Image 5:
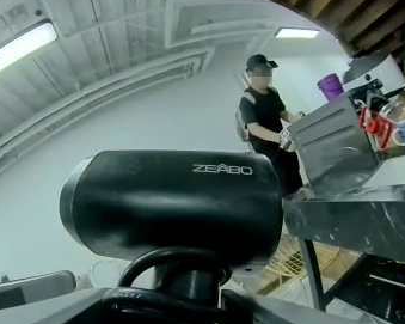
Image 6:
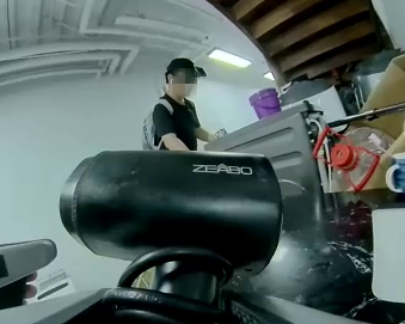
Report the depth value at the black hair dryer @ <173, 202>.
0.092 m.
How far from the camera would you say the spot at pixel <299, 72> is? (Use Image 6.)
2.103 m.
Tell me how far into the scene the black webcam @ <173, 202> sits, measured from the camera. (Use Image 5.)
0.093 m.
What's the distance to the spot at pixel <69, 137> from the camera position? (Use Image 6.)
1.551 m.
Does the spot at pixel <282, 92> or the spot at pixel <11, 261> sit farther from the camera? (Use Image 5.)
The spot at pixel <282, 92>.
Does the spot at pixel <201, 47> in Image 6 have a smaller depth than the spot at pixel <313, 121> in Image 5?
No.
